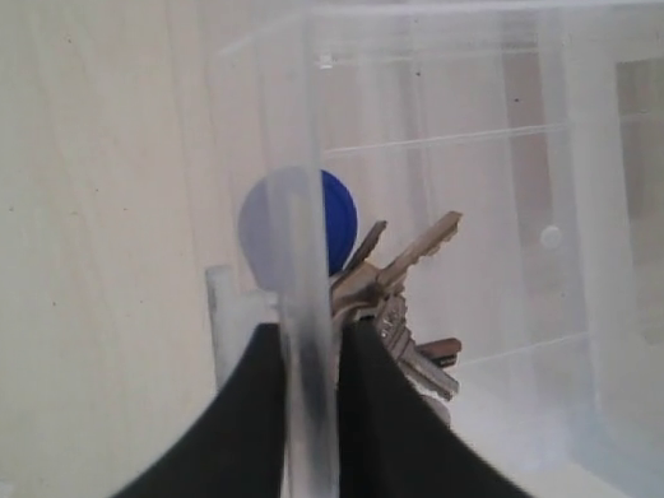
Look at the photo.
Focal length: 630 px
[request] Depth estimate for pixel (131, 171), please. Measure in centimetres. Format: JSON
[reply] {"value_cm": 31.2}
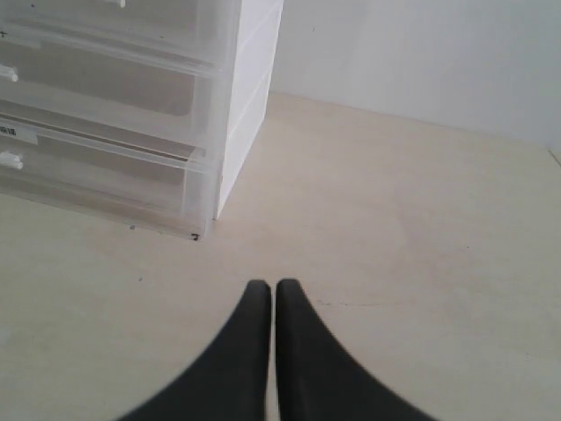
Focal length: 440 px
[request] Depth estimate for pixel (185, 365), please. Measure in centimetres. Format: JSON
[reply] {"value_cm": 29.0}
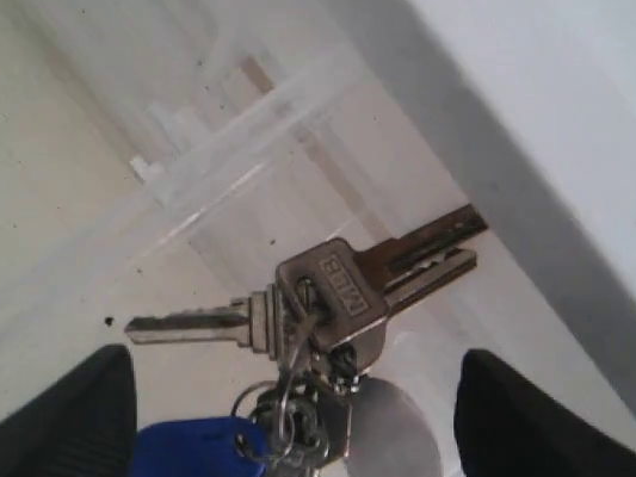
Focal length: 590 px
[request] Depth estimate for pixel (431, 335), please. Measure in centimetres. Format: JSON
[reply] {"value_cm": 32.7}
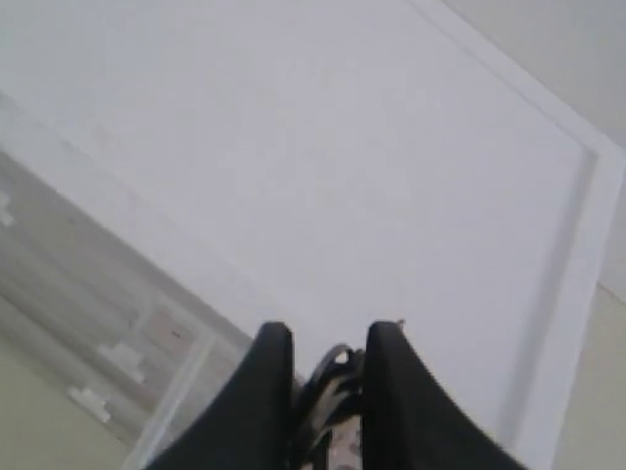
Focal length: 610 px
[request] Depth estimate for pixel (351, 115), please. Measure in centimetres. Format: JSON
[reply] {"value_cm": 31.6}
